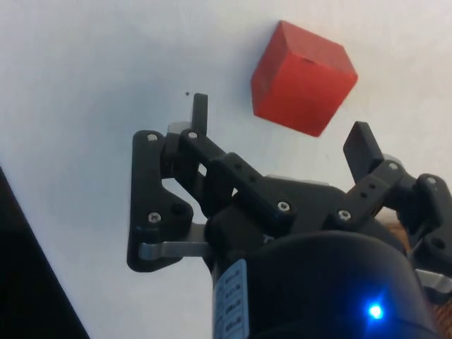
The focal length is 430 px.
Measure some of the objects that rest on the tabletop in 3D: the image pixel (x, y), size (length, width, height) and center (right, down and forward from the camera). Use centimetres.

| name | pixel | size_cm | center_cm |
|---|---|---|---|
| red cube | [301, 78] | [4.8, 4.8, 5.2] | [4.8, -6.3, 28.6] |

